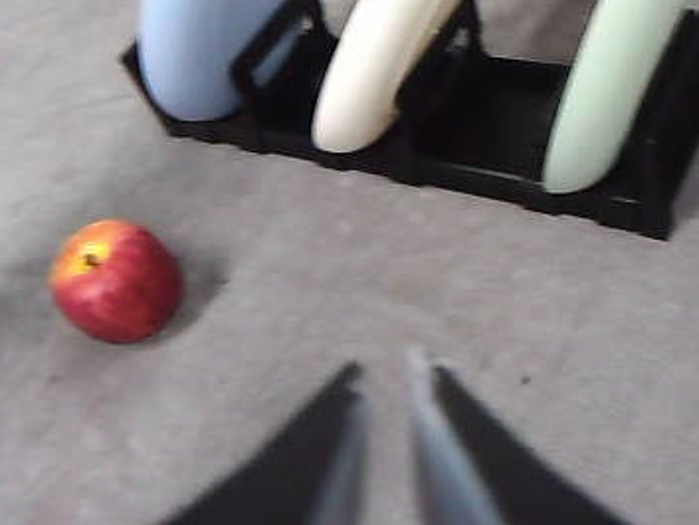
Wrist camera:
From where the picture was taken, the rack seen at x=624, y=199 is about 48.6cm away.
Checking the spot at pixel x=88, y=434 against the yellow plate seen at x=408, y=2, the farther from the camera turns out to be the spot at pixel x=88, y=434.
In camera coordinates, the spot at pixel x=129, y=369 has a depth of 56.2cm.
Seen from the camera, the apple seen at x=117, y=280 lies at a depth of 53.1cm.
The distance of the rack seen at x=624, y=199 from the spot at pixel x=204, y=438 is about 26.9cm.
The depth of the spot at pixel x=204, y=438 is 51.0cm.
